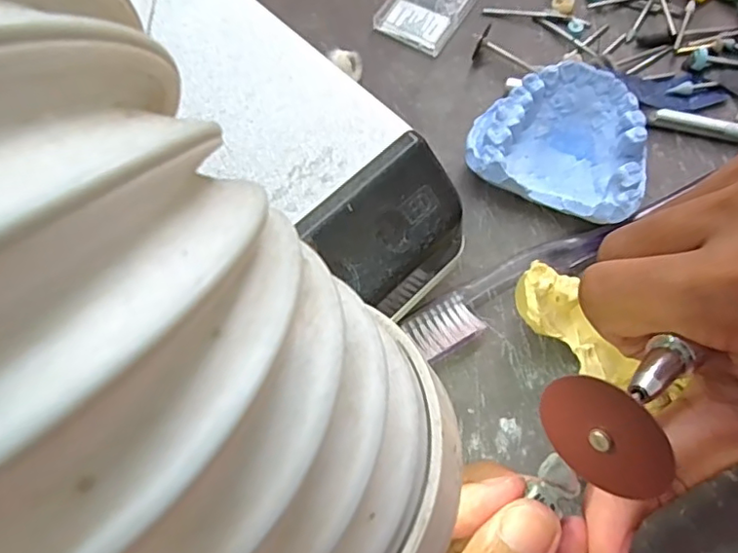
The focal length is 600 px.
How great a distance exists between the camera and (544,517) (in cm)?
13.5

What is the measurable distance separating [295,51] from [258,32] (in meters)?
0.014

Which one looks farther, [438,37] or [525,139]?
[438,37]

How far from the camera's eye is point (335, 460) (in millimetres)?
71

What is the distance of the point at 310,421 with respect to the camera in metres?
0.065

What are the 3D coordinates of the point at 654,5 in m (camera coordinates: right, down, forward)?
(0.137, -0.129, 0.274)

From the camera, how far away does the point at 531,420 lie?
0.207 m

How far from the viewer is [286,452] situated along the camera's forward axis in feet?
0.205

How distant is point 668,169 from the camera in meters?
0.244

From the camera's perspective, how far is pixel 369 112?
0.183 m

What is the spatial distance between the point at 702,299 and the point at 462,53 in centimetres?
18.3

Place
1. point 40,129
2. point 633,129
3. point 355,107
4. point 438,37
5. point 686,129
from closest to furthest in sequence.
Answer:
point 40,129, point 355,107, point 633,129, point 686,129, point 438,37

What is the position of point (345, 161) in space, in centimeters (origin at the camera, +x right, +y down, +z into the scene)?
(-0.6, -3.3, 17.6)

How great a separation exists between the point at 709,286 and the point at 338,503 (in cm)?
10.2

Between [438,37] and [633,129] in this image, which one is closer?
[633,129]

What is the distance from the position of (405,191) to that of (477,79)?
0.118m

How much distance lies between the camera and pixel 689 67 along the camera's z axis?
0.262m

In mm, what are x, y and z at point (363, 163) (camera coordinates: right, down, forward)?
(-1, -33, 176)

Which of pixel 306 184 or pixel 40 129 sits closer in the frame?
pixel 40 129

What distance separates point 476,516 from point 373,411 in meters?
0.079

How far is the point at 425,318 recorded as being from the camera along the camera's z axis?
216mm

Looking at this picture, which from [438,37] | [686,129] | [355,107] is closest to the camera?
[355,107]
